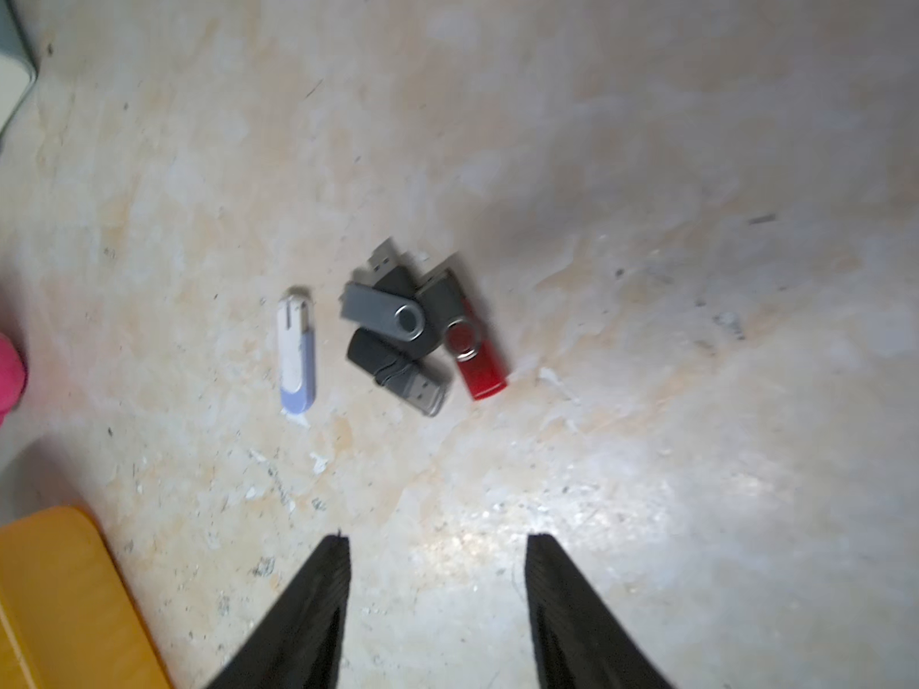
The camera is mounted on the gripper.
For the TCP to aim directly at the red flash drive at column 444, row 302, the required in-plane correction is 1.0 cm right and 2.6 cm up.
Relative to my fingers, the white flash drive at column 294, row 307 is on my left.
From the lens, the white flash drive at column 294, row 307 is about 20.0 cm away.
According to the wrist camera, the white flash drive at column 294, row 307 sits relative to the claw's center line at 1.2 cm up.
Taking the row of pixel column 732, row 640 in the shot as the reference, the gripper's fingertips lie above it.
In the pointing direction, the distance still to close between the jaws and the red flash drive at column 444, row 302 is 9.3 cm.
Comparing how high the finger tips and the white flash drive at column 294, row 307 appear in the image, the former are lower.
